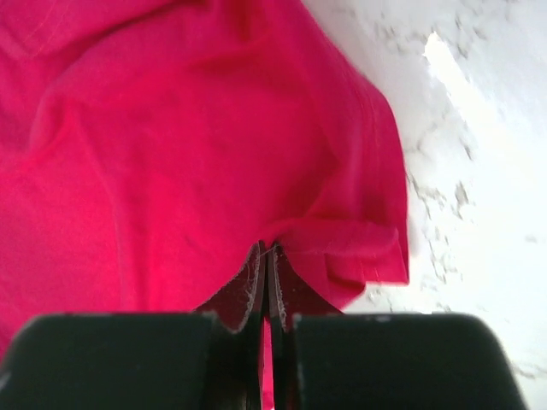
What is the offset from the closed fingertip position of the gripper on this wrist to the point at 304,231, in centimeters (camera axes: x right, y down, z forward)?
(1.8, -0.9, 1.3)

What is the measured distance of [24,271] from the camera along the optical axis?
29.0cm

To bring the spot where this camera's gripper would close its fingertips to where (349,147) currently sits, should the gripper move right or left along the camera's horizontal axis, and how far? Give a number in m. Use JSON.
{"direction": "right", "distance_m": 0.036}

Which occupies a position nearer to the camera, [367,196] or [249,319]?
[249,319]

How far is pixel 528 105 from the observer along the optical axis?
0.424 feet

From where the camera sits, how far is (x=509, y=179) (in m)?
0.14

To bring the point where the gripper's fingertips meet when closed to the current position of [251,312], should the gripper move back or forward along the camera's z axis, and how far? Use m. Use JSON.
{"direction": "back", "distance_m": 0.072}

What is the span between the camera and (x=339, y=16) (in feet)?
0.43

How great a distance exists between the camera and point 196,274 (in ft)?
0.76

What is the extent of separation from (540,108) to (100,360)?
16.4cm

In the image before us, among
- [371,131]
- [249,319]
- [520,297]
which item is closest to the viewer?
[249,319]

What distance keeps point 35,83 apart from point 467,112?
0.22 metres

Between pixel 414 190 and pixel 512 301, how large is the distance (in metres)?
0.09

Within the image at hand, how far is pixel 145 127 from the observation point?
182 millimetres

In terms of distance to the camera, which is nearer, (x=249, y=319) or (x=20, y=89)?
(x=249, y=319)

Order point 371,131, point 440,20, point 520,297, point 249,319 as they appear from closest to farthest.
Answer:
1. point 249,319
2. point 440,20
3. point 371,131
4. point 520,297

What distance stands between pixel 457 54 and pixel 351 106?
43 millimetres

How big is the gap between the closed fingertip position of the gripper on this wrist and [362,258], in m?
0.06

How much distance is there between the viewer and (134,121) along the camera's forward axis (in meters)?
0.18

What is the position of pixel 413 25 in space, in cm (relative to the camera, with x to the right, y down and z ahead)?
(5.4, -6.9, 12.6)

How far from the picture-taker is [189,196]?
0.653 ft

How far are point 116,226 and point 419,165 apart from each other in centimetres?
18.9

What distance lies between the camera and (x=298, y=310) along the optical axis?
0.08m

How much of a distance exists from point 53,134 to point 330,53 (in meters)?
0.17

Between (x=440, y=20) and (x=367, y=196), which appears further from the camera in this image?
(x=367, y=196)

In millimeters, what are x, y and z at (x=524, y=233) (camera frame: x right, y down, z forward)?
(119, 13, 155)

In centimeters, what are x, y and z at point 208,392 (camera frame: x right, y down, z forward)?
(-0.7, 2.0, 3.5)
